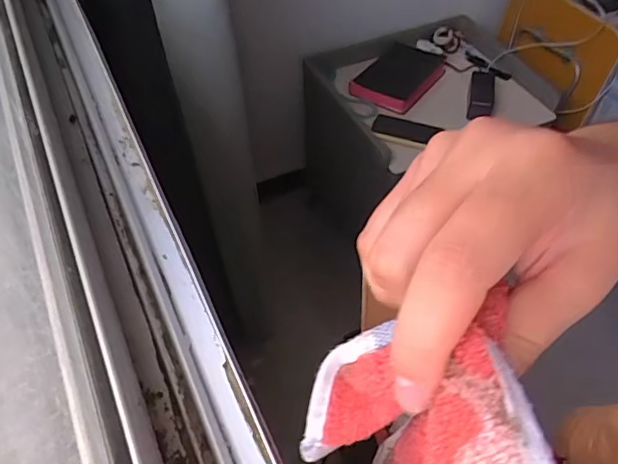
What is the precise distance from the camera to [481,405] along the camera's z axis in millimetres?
123

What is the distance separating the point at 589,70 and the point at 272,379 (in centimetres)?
108.5

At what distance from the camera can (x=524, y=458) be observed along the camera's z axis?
114 mm

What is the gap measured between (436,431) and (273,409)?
4.133 ft

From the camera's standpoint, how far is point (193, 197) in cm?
102.0

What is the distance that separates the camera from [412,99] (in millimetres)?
1242

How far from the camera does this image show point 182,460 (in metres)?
0.235

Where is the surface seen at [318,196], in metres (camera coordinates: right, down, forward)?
(0.032, -0.101, 1.645)

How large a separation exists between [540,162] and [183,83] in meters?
0.743

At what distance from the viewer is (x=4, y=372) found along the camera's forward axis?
0.269m

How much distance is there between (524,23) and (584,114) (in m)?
0.281

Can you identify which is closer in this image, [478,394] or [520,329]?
[478,394]

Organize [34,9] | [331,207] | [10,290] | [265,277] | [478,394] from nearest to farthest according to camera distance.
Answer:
[478,394], [10,290], [34,9], [265,277], [331,207]

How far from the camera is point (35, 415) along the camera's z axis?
0.828 ft

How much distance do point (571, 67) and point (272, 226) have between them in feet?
2.813

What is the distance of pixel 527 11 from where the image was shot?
139.4 centimetres

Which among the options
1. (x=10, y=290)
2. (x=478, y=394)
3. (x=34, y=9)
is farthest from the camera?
(x=34, y=9)

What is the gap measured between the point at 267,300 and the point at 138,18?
27.33 inches

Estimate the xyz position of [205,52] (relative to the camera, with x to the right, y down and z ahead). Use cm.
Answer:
(-14.2, -24.4, 77.3)

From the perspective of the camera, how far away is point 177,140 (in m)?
0.913

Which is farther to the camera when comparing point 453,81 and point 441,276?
point 453,81

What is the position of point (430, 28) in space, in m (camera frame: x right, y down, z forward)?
(0.306, -0.499, 1.386)

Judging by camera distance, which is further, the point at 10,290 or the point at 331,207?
the point at 331,207
